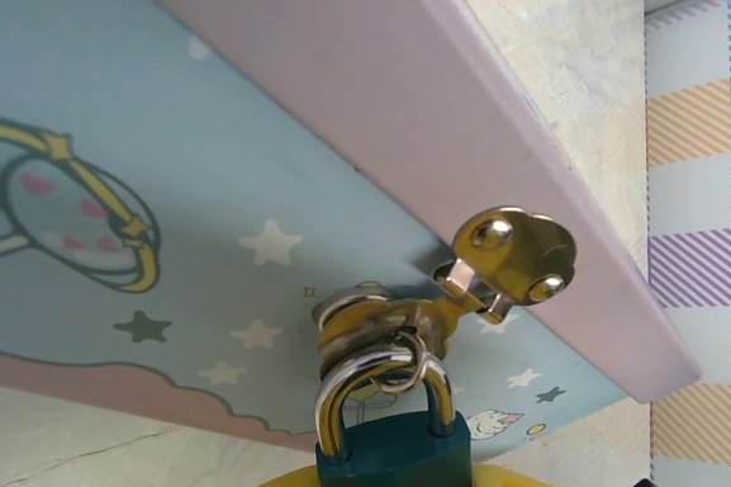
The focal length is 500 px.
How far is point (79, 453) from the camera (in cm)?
13.0
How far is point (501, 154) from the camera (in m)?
0.061
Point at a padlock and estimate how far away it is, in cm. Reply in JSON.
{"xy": [395, 474], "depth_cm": 7.4}
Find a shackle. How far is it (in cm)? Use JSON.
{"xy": [375, 360], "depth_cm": 7.1}
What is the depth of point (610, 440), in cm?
43.8
